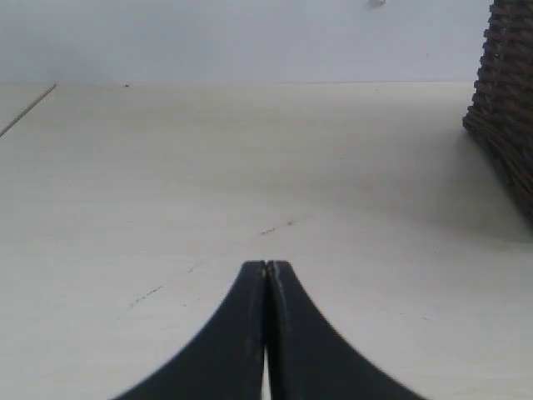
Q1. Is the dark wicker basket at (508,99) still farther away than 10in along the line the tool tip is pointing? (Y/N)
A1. Y

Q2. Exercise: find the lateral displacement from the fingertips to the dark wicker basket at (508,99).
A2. I'd say 10.2in to the right.

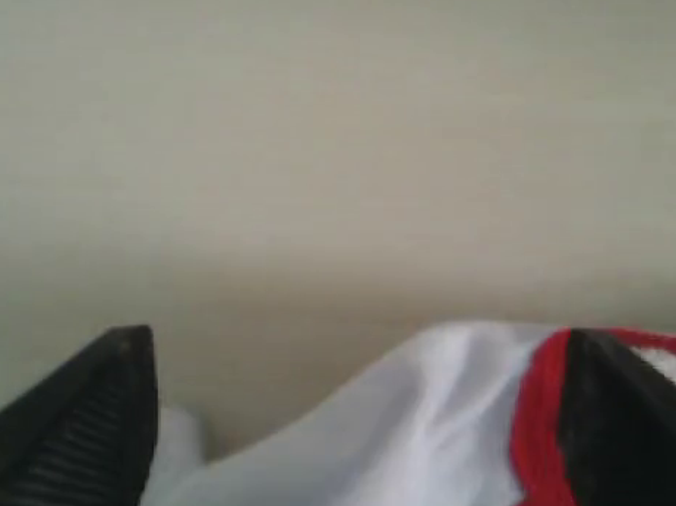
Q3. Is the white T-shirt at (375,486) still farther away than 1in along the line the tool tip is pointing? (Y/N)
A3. Y

